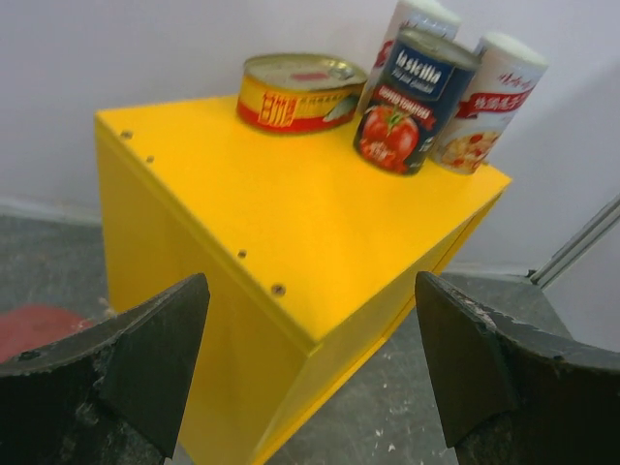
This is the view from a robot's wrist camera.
Estimate the camera's range to the point at (302, 324). Report lengths in m. Answer: Approximately 0.202 m.
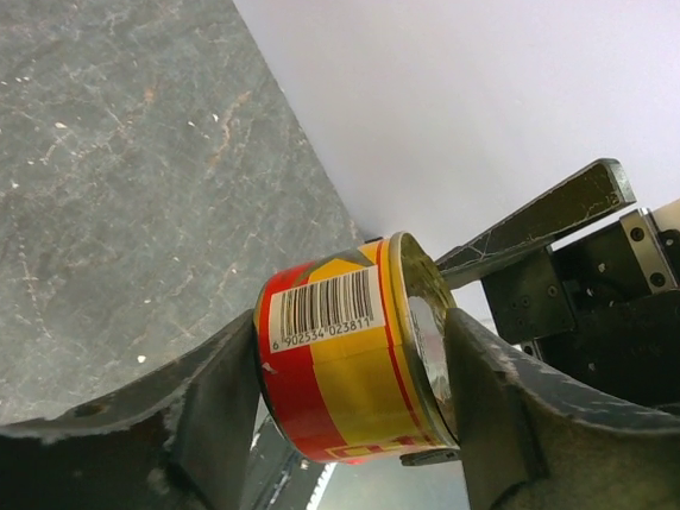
Estimate the camera's range to the point at (2, 346). Report lengths in m. Answer: Approximately 0.350 m.
